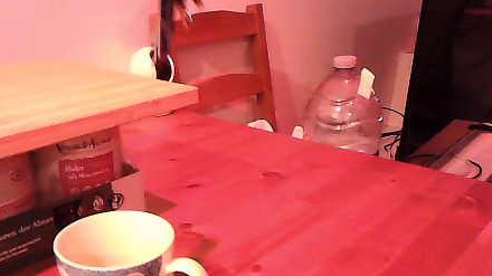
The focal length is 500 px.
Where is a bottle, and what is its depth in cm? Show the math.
Location: (343, 120)
Endpoints: (312, 96), (381, 108)
Size in pixels = sqrt((381 - 312)^2 + (108 - 96)^2) = 70 px
Actual size ≈ 14.8 cm
Distance from the camera = focal length * actual size / size in pixels = 500 * 14.8 / 70 = 105.7 cm
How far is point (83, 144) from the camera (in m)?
0.492
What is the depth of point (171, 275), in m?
0.359
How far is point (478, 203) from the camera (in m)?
0.603
